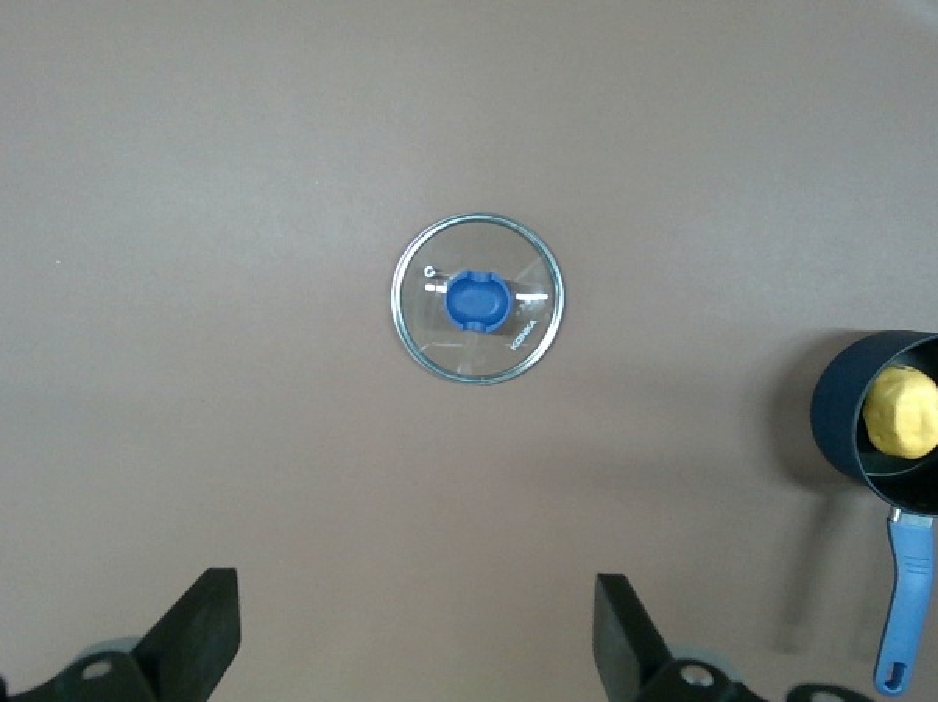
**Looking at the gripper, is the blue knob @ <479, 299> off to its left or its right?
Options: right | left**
right

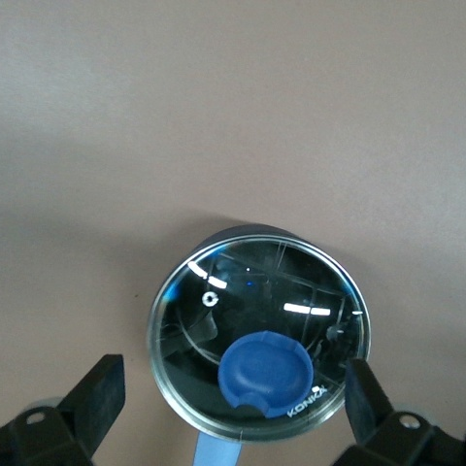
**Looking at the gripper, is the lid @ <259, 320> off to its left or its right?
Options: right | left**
right

